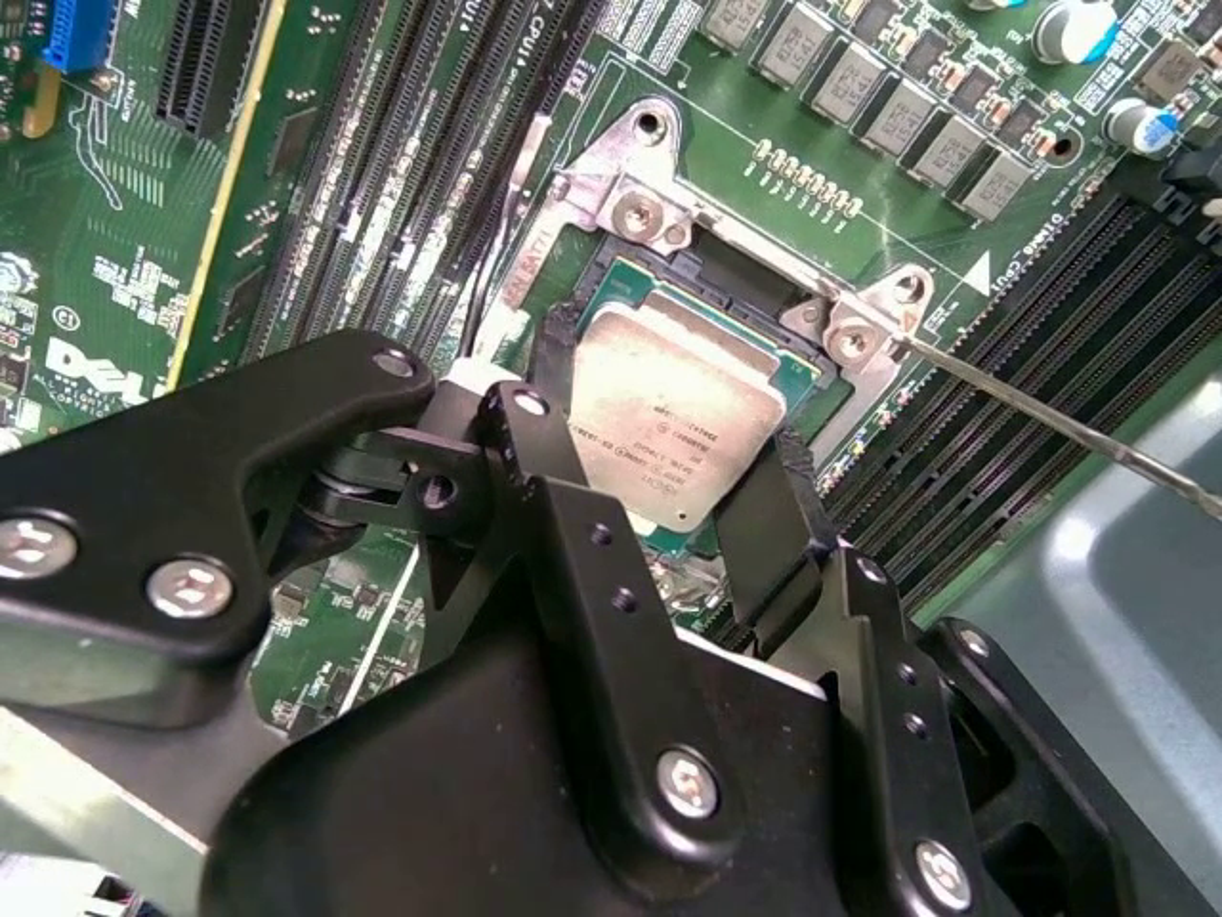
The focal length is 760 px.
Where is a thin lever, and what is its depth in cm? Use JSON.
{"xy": [1070, 426], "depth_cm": 10.4}
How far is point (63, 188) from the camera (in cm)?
13.5
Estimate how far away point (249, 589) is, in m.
0.065
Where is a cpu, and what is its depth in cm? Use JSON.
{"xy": [669, 428], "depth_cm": 14.9}
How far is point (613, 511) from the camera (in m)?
0.092
